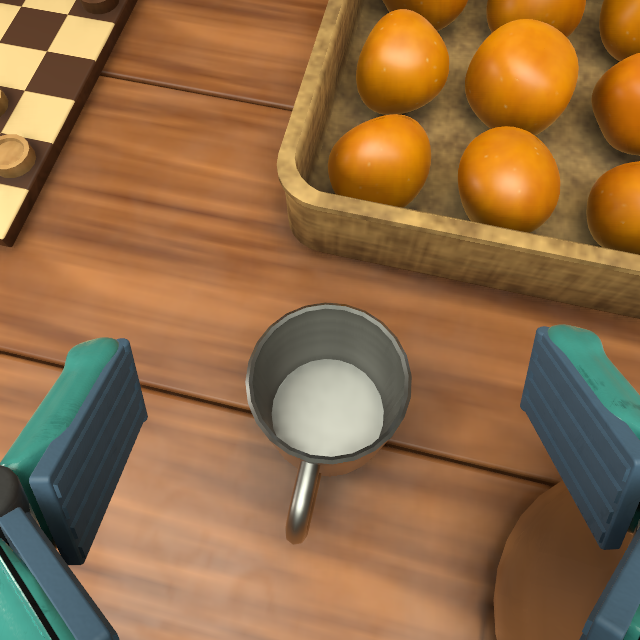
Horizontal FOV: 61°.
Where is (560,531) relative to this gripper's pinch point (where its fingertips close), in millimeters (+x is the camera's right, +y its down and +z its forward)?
(94, 73, 84)

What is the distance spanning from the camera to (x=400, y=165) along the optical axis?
299mm

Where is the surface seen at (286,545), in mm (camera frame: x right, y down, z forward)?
(-17, 116, 280)

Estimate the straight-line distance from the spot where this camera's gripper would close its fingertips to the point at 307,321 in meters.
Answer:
0.122

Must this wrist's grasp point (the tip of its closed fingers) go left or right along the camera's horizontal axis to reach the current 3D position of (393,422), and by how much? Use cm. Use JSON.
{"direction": "right", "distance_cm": 2.7}

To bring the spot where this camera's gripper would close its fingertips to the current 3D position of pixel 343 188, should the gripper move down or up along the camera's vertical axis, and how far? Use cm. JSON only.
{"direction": "up", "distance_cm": 8.9}

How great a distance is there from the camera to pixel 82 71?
38.3 cm

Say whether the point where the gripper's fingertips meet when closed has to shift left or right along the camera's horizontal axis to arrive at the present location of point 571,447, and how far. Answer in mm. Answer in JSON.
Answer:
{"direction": "right", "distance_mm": 49}

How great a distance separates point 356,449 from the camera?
292 mm

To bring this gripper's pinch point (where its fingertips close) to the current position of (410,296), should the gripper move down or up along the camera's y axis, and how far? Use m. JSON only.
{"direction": "up", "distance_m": 0.027}

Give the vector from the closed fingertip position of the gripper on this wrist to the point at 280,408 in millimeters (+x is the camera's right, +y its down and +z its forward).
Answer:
(-25, 36, 165)

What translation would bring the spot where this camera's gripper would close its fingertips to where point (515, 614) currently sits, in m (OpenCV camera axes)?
(0.078, 0.110, 0.091)

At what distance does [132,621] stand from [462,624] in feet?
0.533

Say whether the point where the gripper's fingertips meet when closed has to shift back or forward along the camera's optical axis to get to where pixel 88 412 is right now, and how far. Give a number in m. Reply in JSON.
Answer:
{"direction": "back", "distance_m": 0.029}

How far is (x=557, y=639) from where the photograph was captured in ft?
0.653

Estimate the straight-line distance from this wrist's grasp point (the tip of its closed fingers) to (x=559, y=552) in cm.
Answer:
14.3

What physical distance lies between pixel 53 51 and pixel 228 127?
0.463ft

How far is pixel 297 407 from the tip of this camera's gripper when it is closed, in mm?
170

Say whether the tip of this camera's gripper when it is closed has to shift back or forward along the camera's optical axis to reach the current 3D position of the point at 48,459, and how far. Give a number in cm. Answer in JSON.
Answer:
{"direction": "back", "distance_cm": 4.0}

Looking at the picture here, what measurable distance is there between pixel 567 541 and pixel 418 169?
0.200 metres
